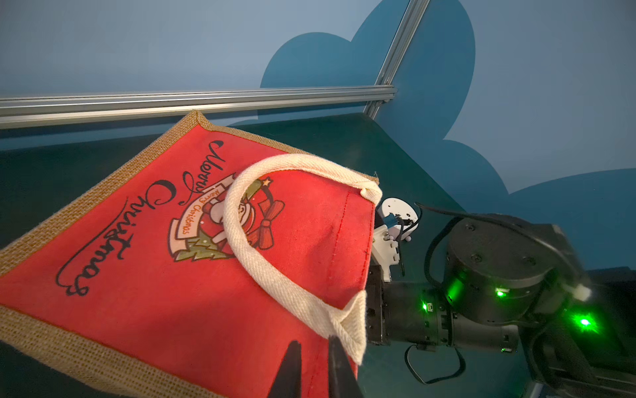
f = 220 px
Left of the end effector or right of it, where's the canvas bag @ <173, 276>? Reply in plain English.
Left for the canvas bag @ <173, 276>.
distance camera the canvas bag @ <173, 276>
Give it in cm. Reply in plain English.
It's about 17.4 cm away.
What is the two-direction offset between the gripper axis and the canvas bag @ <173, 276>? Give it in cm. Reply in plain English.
The gripper should go 11.0 cm to the left and 3.1 cm down.
